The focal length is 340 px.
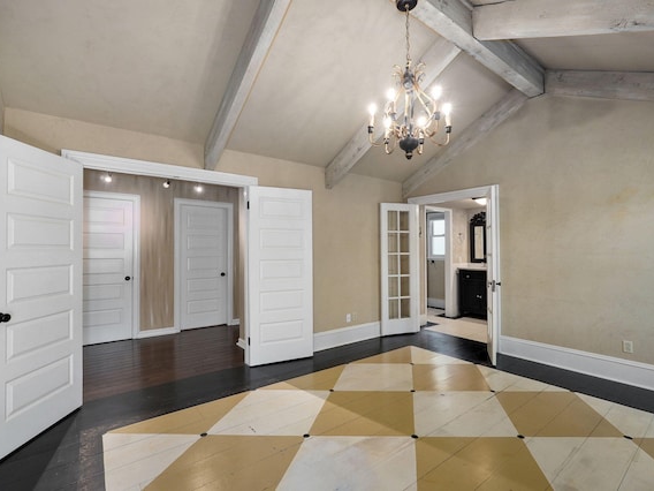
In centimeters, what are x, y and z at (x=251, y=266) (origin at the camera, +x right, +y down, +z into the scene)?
(-91, 26, 416)

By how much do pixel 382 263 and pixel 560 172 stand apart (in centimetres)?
266

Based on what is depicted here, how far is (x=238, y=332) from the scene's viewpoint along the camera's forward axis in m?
5.81

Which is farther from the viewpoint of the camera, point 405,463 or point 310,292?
point 310,292

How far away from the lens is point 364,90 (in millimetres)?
3750

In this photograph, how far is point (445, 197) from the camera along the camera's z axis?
525 centimetres

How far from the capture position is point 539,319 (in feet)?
13.7

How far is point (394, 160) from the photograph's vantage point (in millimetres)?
5233

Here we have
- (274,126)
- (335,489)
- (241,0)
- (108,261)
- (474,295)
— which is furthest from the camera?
(474,295)

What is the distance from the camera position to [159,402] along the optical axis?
319 cm

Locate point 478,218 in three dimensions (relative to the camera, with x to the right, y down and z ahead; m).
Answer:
(3.24, -0.58, 7.24)

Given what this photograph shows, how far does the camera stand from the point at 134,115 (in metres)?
3.33

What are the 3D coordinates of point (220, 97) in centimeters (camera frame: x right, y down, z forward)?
(-104, -145, 339)

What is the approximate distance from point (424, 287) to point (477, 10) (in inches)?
169

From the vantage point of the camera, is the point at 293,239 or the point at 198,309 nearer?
the point at 293,239

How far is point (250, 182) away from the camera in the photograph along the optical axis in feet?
14.0

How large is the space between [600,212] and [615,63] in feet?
4.89

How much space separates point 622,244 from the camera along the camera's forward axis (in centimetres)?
354

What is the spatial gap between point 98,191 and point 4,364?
3539 millimetres

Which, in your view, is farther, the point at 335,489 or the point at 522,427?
the point at 522,427

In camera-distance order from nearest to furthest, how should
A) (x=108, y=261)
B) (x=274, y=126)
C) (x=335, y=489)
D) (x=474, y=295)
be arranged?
(x=335, y=489) < (x=274, y=126) < (x=108, y=261) < (x=474, y=295)

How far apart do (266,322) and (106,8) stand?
10.7ft

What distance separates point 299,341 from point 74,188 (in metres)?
2.90
